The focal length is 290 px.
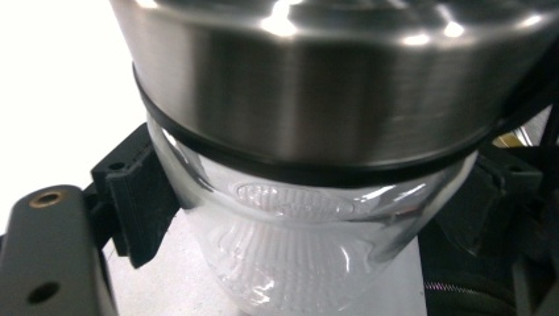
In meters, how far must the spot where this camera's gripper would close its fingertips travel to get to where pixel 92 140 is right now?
0.200

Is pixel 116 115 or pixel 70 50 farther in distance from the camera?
pixel 70 50

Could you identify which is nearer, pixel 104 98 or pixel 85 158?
pixel 85 158

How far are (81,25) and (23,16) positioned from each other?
2.92 inches

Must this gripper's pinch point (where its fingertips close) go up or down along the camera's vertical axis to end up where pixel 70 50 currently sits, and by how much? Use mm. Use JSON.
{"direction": "up", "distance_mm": 110}

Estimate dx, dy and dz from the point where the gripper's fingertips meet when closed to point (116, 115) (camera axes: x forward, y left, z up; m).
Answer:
(0.144, 0.149, 0.033)

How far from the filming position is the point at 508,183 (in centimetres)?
6.8

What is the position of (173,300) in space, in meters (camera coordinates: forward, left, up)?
(0.166, 0.062, -0.084)

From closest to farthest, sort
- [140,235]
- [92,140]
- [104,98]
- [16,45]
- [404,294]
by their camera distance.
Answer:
[140,235] → [404,294] → [92,140] → [104,98] → [16,45]

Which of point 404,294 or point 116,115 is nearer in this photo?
point 404,294

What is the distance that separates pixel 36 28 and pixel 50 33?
23 mm

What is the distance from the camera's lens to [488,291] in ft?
0.620

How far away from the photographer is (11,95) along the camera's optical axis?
251 mm

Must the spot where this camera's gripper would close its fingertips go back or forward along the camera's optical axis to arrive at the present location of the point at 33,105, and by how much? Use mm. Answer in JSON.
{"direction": "forward", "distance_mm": 139}

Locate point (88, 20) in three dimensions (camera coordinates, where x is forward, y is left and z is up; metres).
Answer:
(0.343, 0.230, 0.167)

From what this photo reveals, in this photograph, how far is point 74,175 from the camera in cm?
20.9

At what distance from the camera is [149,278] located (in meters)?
0.173

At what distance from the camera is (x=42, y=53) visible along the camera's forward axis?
29.3 centimetres

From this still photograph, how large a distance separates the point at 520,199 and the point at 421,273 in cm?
14.7

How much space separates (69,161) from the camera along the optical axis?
0.216 m

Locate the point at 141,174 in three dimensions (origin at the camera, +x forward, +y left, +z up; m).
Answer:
(0.075, 0.036, -0.004)

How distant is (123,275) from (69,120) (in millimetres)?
150

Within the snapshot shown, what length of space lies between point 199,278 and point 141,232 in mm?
113

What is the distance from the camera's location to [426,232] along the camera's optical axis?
21.3cm

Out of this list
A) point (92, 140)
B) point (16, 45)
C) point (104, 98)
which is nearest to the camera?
point (92, 140)

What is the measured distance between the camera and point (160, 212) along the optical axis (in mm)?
85

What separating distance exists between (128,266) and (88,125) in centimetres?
13.3
